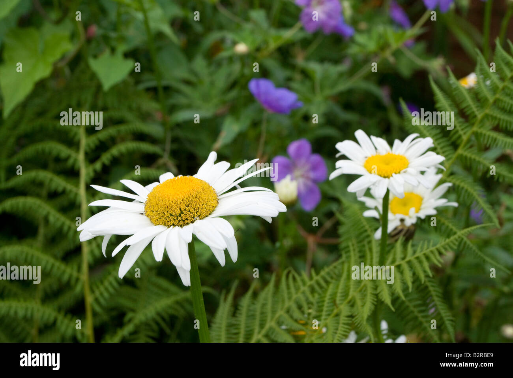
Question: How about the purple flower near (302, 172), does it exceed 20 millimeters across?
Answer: Yes

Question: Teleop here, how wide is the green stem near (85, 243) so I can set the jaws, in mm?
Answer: 3 millimeters

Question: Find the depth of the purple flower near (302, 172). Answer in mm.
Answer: 400 millimeters

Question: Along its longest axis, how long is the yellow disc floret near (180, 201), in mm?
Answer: 25 millimeters

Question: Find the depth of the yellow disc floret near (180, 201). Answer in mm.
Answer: 227 millimeters

